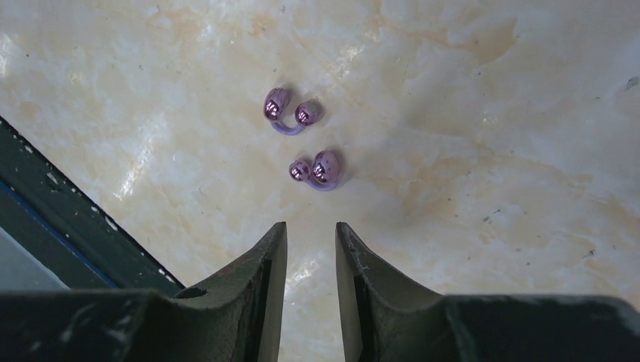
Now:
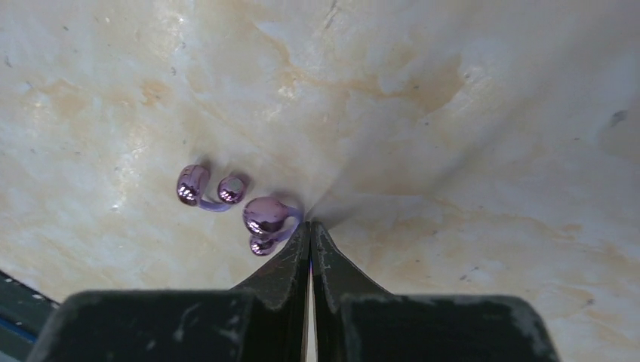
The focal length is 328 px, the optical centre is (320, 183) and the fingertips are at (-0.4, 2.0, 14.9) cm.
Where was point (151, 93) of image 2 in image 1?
[259, 25]
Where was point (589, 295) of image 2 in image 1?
[591, 245]
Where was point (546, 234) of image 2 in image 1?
[562, 183]
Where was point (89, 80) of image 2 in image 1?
[210, 9]
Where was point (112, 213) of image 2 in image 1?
[190, 130]
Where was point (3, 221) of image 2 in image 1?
[89, 130]
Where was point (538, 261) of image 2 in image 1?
[552, 208]
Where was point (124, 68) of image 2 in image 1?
[244, 2]
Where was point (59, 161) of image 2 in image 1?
[159, 78]
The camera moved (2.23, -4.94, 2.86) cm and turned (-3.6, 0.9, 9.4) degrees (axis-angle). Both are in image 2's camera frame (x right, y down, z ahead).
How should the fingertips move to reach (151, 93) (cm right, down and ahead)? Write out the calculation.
Same point in image 1: (259, 25)
Lens distortion: small
Without the rotation = (259, 25) rotated by (3.6, -0.9, -9.4) degrees = (224, 11)
Shift in y = 11 - 93 = -82 px
Pixels from centre = 11 - 183 = -172 px
Depth = (focal length * move down - pixels from centre * move ahead) / shift = (328 * (-4.94) - (-172) * 2.86) / (-82) = (-1620.32 - (-491.92)) / (-82) = -1128.4 / (-82) = 13.8 cm
Right of the camera = (x - centre x) * depth / focal length = (151 - 320) * 13.8 / 328 = -7.1 cm
Down from the camera = (y - centre y) * depth / focal length = (93 - 183) * 13.8 / 328 = -3.8 cm
From the fingertips = (right, down, depth) - fingertips = (-7.1, -3.8, 13.8) - (-0.4, 2.0, 14.9) = (-6.7, -5.8, -1.1) cm
Between the fingers? no
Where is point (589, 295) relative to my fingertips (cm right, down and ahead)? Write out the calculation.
Same point in image 1: (591, 245)
Lens distortion: small
Without the rotation = (591, 245) rotated by (3.6, -0.9, -9.4) degrees = (586, 180)
Shift in y = 180 - 295 = -115 px
Pixels from centre = 180 - 183 = -3 px
Depth = (focal length * move down - pixels from centre * move ahead) / shift = (328 * (-4.94) - (-3) * 2.86) / (-115) = (-1620.32 - (-8.58)) / (-115) = -1611.74 / (-115) = 14.0 cm
Right of the camera ~ 11.7 cm
Down from the camera ~ 4.9 cm
From the fingertips = (right, down, depth) - fingertips = (11.7, 4.9, 14.0) - (-0.4, 2.0, 14.9) = (12.1, 2.9, -0.9) cm
Between the fingers? no
